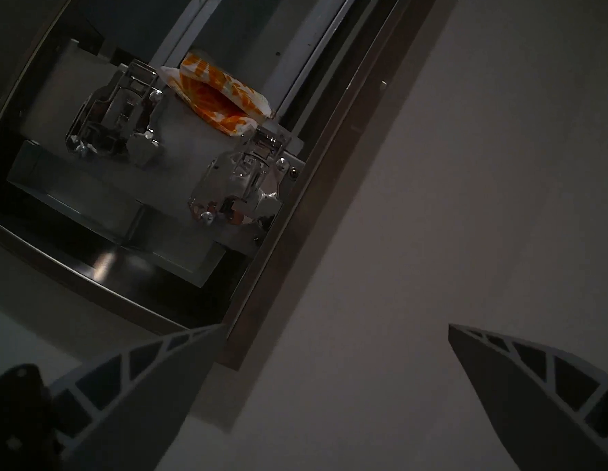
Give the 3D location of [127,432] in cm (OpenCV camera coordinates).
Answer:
(-3.7, 4.0, 6.4)

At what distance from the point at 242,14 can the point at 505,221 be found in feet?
1.250

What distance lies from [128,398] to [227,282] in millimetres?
238

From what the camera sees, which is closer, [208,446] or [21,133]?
[21,133]

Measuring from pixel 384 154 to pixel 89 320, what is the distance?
357mm

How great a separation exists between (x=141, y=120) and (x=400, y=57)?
0.887 ft

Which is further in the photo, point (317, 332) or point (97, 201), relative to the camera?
point (317, 332)

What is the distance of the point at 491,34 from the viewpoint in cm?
36.6

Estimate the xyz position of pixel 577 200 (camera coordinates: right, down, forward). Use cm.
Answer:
(35.5, -4.7, 37.5)

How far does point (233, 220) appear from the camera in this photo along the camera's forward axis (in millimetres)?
293

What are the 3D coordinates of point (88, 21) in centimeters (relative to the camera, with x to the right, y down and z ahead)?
(-21.5, -20.9, 29.5)

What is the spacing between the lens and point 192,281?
30.0 cm

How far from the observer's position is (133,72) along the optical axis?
0.913 ft

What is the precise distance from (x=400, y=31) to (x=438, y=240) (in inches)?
9.19

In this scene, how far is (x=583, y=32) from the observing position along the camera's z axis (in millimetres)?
380

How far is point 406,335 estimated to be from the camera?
0.369m

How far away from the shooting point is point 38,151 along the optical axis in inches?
11.41

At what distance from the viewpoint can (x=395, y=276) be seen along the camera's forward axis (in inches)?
14.39

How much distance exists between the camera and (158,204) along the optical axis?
29.9 centimetres

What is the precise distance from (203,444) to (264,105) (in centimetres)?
36.4
